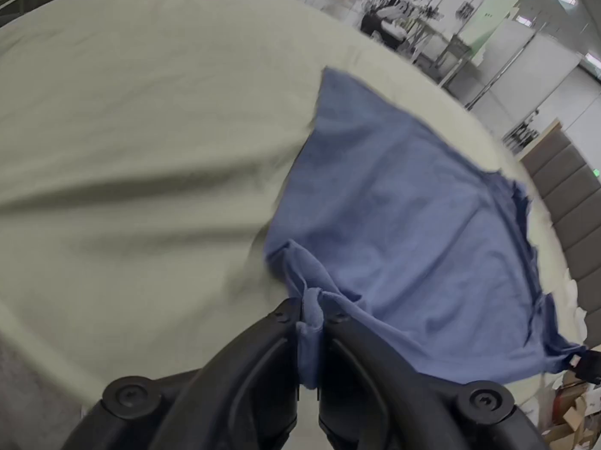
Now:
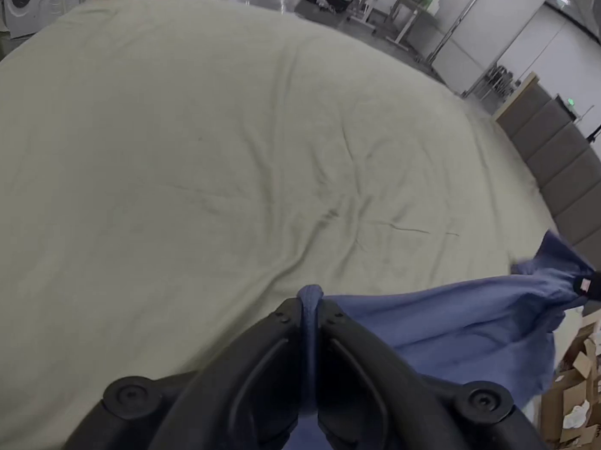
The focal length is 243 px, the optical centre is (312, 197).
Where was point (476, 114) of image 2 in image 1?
[502, 150]
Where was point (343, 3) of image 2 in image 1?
[395, 42]
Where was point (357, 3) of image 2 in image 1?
[408, 45]
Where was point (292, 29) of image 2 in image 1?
[357, 37]
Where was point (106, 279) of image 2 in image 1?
[214, 93]
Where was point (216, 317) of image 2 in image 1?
[297, 139]
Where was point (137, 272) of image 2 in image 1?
[242, 97]
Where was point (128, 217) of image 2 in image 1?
[241, 74]
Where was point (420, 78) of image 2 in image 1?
[455, 104]
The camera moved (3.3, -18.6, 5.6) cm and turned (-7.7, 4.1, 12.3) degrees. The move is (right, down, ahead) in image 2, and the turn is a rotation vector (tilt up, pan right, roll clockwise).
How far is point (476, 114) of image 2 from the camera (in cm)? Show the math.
Match in image 1: (502, 150)
Lens distortion: too large to triangulate
Depth ~ 93.1 cm
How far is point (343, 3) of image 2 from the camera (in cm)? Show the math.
Match in image 1: (395, 42)
Lens distortion: too large to triangulate
Depth ~ 283.1 cm
